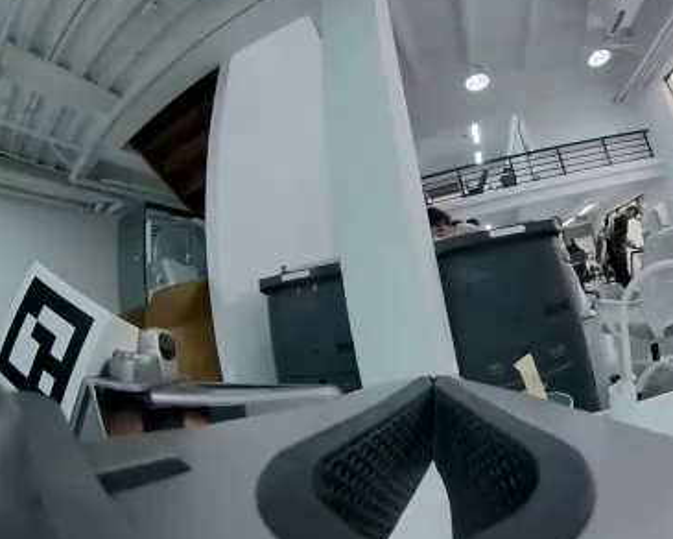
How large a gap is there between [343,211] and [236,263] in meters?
0.820

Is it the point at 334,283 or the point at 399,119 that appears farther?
the point at 334,283

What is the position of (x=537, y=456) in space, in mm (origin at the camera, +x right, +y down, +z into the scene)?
(43, 46, 48)

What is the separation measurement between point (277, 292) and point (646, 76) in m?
7.104

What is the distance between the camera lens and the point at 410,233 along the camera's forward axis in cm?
62.4

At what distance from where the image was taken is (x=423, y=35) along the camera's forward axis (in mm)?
3978

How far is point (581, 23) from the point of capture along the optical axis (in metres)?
2.500

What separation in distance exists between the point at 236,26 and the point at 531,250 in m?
1.728

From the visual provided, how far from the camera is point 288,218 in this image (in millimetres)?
1734

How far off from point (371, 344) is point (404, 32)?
5627 mm

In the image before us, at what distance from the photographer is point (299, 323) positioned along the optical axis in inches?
44.87

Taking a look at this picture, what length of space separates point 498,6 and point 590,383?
5.449 meters

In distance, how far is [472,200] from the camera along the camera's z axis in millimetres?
4766

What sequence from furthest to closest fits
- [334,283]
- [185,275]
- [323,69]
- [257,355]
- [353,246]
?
1. [185,275]
2. [257,355]
3. [334,283]
4. [323,69]
5. [353,246]

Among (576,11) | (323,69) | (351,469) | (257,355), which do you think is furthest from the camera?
(576,11)

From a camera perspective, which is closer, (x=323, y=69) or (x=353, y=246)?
(x=353, y=246)

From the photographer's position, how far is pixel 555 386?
0.698 m

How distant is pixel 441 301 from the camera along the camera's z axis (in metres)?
0.754

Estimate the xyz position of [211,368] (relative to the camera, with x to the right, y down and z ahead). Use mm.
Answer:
(-594, 448, 1316)

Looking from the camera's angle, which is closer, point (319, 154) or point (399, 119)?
point (399, 119)

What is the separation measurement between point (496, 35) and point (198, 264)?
5729 mm

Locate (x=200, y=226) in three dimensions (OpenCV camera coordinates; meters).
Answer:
(-1.025, -0.302, 2.126)

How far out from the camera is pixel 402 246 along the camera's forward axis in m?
0.630
